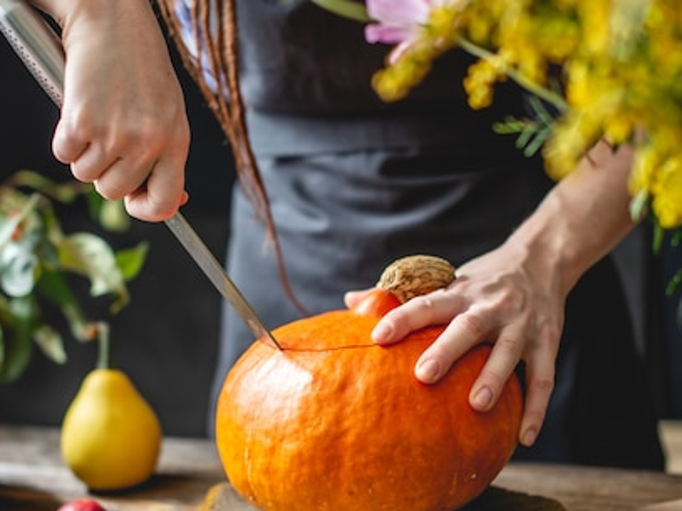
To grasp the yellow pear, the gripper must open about 0.08 meters.
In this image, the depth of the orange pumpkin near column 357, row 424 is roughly 1.11 meters.
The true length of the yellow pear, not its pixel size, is 0.12 meters.
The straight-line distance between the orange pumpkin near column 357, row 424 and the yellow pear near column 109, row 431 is 0.31 meters.
